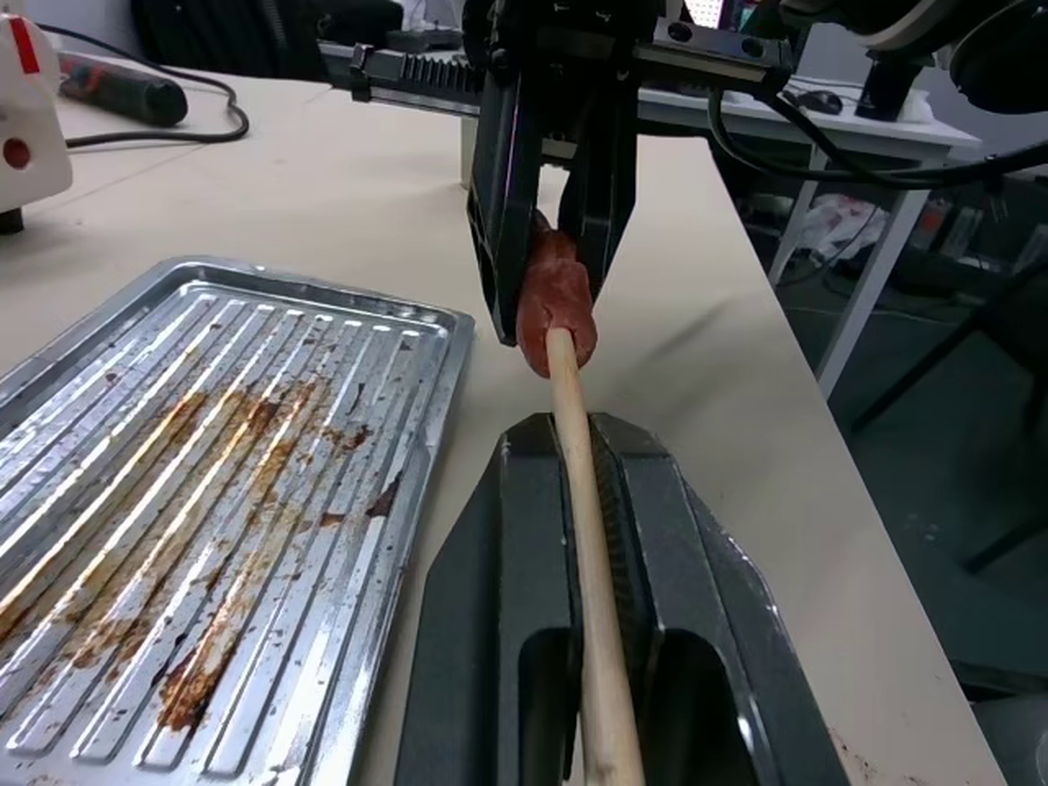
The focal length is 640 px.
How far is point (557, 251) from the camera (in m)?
0.16
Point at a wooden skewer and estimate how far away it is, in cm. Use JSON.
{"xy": [609, 724], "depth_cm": 6.0}
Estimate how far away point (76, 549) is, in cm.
16.4
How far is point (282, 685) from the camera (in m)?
0.14
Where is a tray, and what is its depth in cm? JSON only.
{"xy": [220, 446], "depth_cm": 20.3}
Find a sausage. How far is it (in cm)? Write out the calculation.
Location: (554, 293)
Edges: (521, 297), (589, 287)
Span in the image = √((589 - 521)² + (297 - 287)²) = 69 px
True span ≈ 1.6 cm
Depth = focal length × true span / span in the image = 640 × 1.6 / 69 = 14.8 cm
